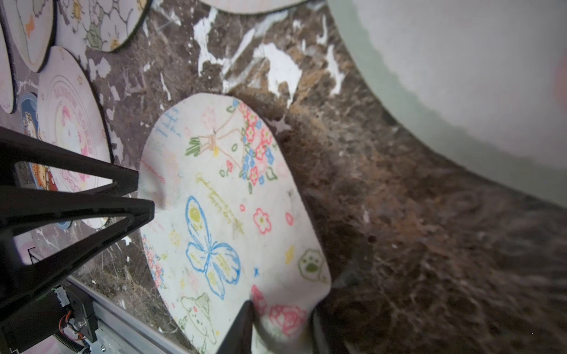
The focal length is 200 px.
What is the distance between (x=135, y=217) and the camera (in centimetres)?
12.9

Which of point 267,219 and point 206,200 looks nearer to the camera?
point 267,219

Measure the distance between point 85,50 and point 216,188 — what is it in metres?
0.180

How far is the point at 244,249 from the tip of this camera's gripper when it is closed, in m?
0.029

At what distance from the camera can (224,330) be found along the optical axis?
12.1 cm

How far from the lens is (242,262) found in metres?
0.101

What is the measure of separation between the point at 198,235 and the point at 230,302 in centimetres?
4.2

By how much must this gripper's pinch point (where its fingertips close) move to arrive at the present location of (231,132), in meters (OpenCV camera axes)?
(-0.030, -0.072, 0.004)

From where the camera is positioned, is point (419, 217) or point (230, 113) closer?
point (419, 217)

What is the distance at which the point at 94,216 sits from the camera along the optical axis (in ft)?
0.352

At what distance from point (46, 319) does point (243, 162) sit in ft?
1.450

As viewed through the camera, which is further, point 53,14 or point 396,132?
point 53,14

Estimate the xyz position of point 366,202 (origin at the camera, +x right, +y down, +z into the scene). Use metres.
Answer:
(0.033, 0.009, 0.077)

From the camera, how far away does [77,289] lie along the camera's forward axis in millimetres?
315

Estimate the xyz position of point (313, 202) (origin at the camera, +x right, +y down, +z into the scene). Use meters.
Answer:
(0.014, 0.011, 0.088)

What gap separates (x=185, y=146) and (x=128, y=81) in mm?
75

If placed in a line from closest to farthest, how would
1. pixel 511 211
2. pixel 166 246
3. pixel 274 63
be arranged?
pixel 511 211
pixel 274 63
pixel 166 246

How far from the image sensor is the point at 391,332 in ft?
0.266

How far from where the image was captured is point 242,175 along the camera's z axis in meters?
0.096

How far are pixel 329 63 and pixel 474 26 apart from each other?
0.040 metres

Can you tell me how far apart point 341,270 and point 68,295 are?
0.456 meters

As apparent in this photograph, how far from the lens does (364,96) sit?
71 millimetres

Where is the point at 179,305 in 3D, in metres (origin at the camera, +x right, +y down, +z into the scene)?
(-0.076, 0.091, 0.150)

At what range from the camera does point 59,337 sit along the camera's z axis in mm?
304

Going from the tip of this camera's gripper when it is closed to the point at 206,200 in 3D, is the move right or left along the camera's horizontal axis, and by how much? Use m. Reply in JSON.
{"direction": "left", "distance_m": 0.048}

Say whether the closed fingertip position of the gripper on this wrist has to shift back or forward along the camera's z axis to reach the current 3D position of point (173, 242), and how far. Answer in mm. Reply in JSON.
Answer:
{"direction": "forward", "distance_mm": 48}

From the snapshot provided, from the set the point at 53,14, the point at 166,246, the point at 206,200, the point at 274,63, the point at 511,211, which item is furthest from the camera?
the point at 53,14
